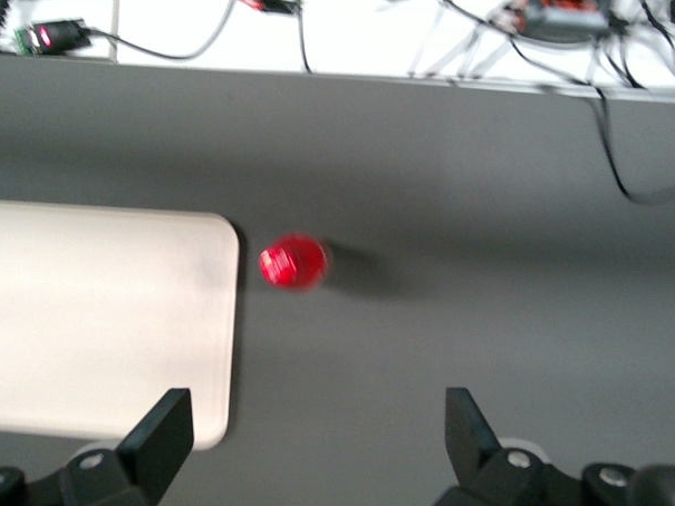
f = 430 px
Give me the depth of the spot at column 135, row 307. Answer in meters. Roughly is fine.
0.51
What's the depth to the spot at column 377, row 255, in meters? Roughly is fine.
0.49
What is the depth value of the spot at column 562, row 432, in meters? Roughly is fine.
0.49
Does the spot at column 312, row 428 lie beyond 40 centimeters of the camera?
Yes.
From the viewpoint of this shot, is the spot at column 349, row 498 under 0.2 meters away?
No.
